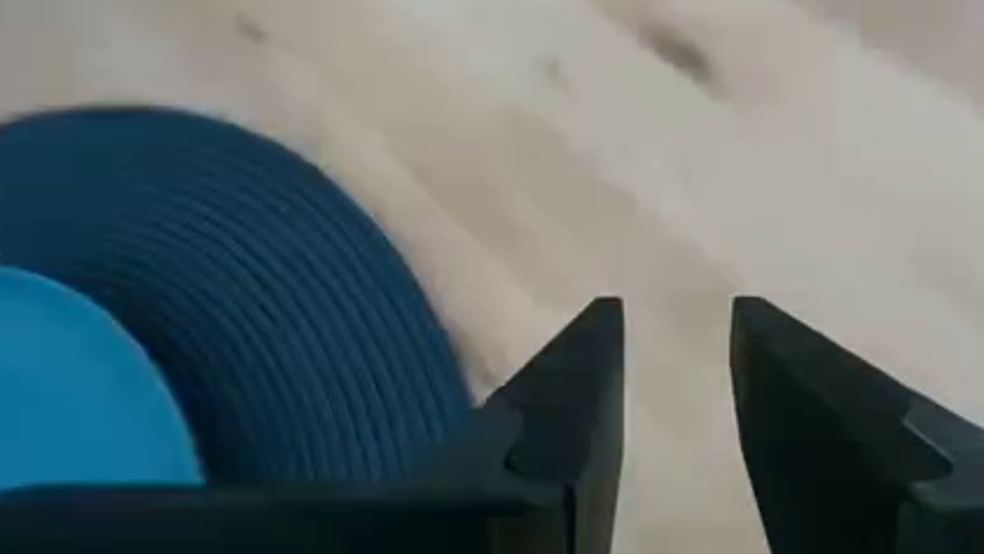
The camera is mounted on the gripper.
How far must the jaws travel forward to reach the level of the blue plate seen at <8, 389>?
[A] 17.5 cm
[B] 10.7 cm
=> [B]
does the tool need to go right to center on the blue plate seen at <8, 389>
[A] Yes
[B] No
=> [B]
